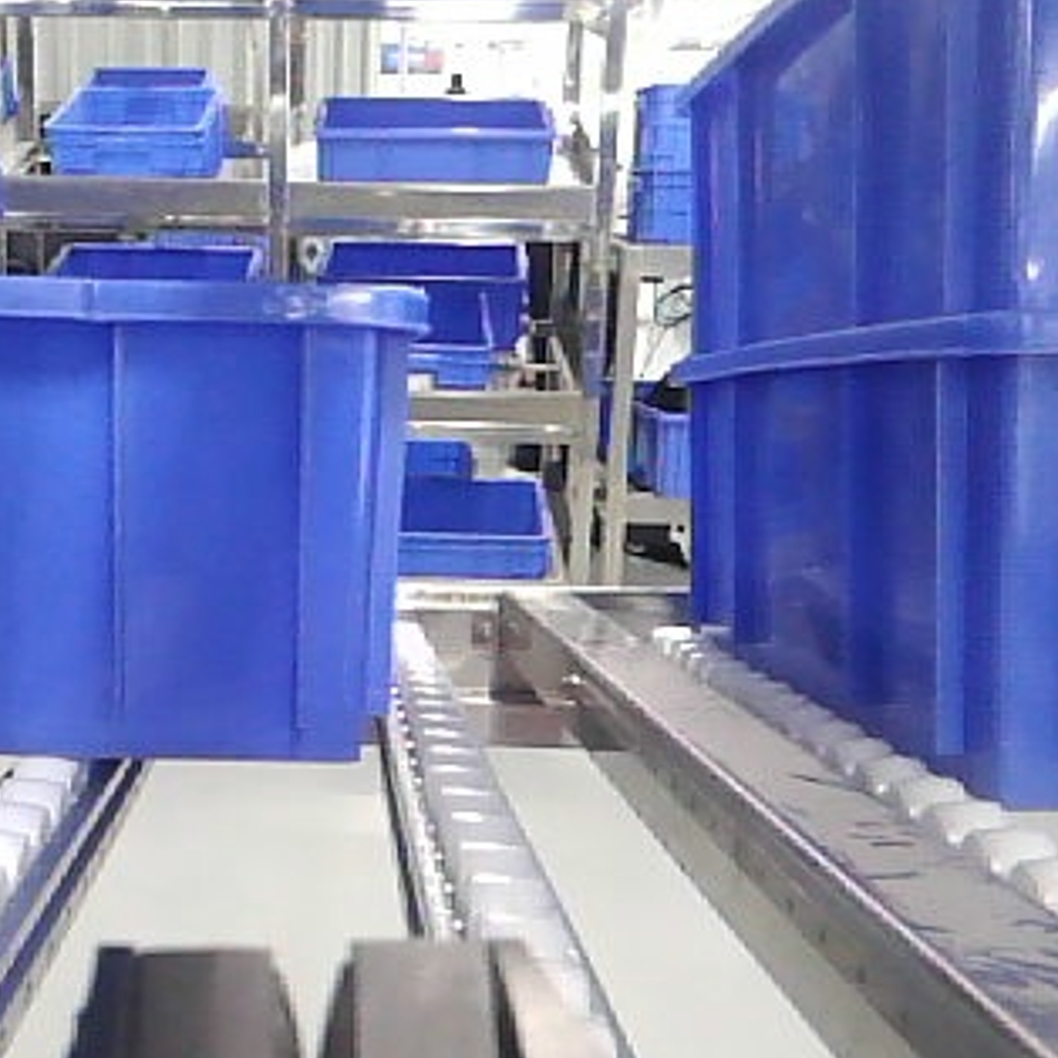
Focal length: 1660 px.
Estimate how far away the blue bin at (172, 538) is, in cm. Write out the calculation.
Real size ≈ 16.6 cm
Edges: (151, 751), (199, 286)
Size in pixels = √((199 − 151)² + (751 − 286)²) = 467 px
Distance = focal length × real size ÷ size in pixels = 1660 × 16.6 ÷ 467 = 59.0 cm
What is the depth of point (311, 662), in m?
0.60
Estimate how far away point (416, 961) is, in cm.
10.5
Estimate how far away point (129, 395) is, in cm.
58.1
